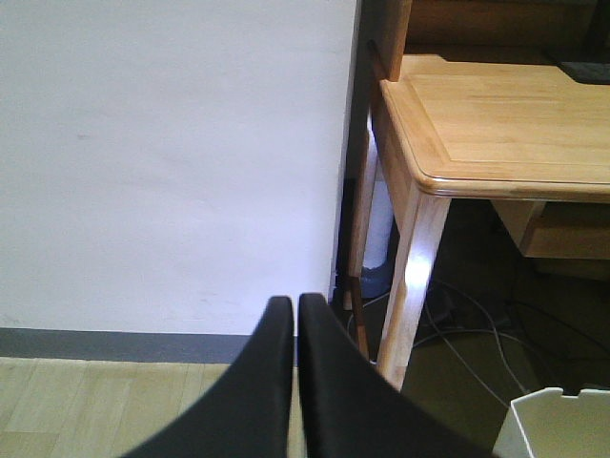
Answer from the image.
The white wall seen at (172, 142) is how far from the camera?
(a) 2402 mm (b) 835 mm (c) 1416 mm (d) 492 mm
(b)
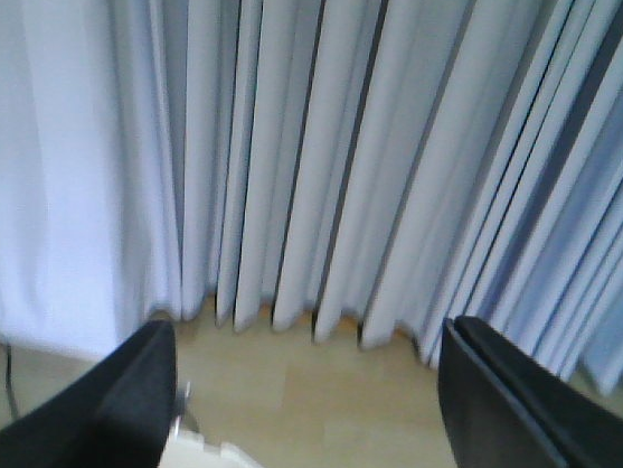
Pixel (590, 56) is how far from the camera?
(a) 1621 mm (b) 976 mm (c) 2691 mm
(b)
